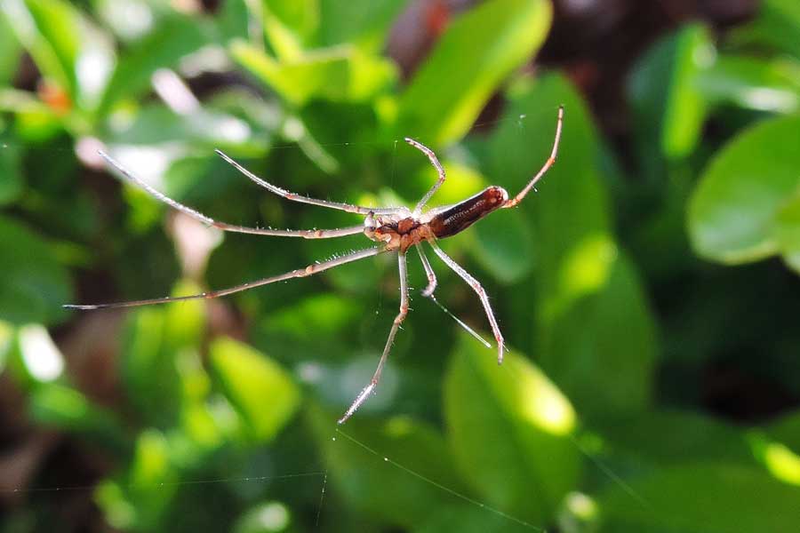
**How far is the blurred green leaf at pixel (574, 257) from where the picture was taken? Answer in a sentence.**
The camera is separated from the blurred green leaf at pixel (574, 257) by 128 mm.

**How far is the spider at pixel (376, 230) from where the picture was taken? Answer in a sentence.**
The camera is separated from the spider at pixel (376, 230) by 115 mm.

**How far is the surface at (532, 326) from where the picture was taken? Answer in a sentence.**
The camera is separated from the surface at (532, 326) by 131 mm.

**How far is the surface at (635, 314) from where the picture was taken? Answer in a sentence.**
The camera is separated from the surface at (635, 314) by 125 mm.

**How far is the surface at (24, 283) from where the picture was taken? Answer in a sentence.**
The camera is separated from the surface at (24, 283) by 133 mm.

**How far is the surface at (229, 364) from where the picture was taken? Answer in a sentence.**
The camera is separated from the surface at (229, 364) by 130 mm.

